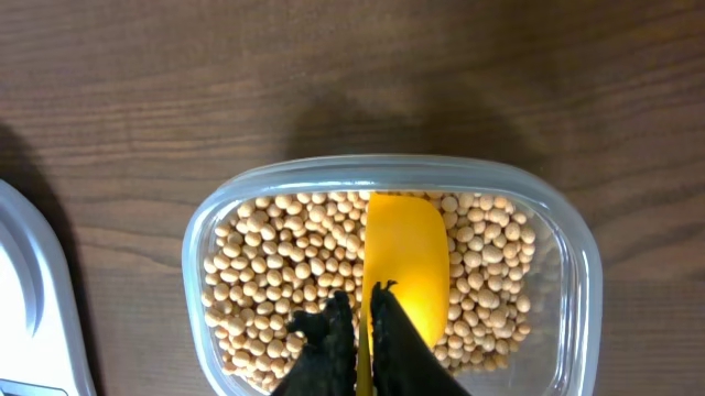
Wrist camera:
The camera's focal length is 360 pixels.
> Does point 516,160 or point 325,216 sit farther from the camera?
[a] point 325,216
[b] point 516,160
b
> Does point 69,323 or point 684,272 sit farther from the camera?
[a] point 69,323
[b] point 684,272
a
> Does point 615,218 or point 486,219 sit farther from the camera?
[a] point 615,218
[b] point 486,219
a
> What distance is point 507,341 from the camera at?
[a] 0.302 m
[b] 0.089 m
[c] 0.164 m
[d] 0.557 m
c
